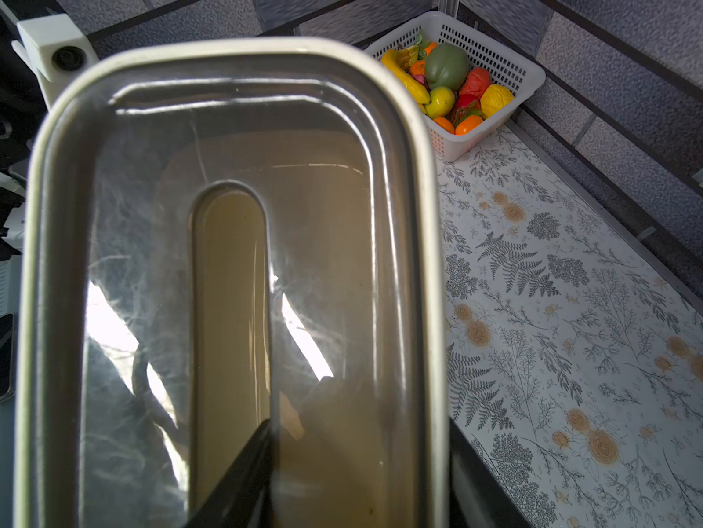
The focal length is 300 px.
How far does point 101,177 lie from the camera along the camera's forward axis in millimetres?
92

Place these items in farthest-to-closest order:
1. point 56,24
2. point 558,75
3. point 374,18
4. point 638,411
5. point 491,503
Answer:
point 374,18, point 558,75, point 638,411, point 56,24, point 491,503

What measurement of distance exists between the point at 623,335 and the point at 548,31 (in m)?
0.539

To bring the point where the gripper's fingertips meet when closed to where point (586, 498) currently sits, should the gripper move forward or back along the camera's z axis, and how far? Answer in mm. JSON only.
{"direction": "forward", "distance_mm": 311}

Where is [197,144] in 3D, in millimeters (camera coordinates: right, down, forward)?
(-47, -34, 91)

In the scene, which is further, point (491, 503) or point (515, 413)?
point (515, 413)

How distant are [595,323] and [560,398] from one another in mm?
140

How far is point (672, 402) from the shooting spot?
1.445 feet

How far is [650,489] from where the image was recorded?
402 millimetres

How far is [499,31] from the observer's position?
66.1 cm

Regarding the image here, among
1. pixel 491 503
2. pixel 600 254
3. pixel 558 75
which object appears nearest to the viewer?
pixel 491 503

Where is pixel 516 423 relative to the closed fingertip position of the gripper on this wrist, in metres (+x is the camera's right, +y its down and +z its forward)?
(0.253, 0.177, 0.357)

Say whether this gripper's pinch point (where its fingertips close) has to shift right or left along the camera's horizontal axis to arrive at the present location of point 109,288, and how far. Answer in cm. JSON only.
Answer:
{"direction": "left", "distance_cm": 7.6}

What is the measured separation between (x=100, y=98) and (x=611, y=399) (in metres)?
0.645

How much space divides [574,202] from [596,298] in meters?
0.191

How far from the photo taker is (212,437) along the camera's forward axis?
104 mm

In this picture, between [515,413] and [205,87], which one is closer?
[205,87]

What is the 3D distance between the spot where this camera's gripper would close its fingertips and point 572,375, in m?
0.528

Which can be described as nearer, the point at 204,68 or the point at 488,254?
the point at 204,68

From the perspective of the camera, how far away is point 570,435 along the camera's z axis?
1.436ft

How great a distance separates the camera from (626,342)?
1.578 ft

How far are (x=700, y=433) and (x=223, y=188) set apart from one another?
26.95 inches

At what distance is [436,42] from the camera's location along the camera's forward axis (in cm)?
75.7

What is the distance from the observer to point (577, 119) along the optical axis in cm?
58.7

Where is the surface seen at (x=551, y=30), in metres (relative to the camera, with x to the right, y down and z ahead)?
(0.381, -0.414, 0.563)

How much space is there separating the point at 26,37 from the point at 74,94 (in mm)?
173

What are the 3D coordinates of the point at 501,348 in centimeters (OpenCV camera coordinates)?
(25.5, 13.3, 49.8)
